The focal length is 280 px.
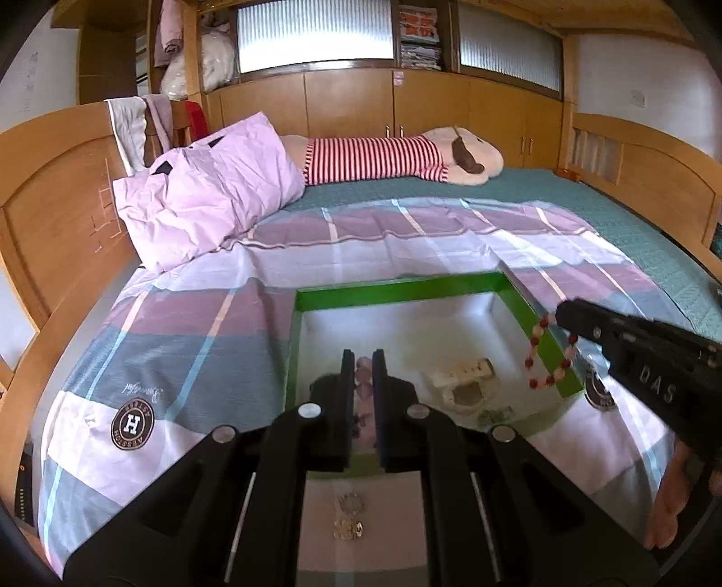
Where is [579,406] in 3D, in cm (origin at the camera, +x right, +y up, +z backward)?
(26.6, -14.5, -23.6)

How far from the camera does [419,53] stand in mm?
1078

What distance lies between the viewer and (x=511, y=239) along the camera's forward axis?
56.2 centimetres

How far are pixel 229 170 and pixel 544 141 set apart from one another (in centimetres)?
159.2

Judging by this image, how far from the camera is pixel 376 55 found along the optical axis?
37.22 inches

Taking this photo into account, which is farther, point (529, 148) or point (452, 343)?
point (529, 148)

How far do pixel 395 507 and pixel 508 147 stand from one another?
1568 mm

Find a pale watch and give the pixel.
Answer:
(464, 377)

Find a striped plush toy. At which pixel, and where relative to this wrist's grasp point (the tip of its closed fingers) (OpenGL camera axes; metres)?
(397,158), offset (0.136, 0.518, -0.825)

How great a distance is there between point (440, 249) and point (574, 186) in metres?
1.163

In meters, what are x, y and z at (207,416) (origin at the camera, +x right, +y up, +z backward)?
(-0.179, -0.150, -0.263)

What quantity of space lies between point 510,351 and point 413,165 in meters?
0.840

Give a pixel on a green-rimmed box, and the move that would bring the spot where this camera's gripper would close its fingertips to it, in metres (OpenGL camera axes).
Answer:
[405, 286], offset (0.056, 0.035, -0.211)

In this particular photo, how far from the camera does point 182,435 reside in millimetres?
233

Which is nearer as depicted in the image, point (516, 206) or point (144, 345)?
point (144, 345)

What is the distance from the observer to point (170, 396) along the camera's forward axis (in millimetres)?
277

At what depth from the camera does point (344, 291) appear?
0.336 m

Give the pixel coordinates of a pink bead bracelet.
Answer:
(363, 386)

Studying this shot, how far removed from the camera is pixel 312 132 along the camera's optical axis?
107.4 centimetres

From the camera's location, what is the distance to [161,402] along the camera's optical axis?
0.873 feet

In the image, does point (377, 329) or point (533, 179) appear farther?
point (533, 179)

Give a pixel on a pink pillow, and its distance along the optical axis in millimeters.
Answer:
(207, 194), 553 millimeters
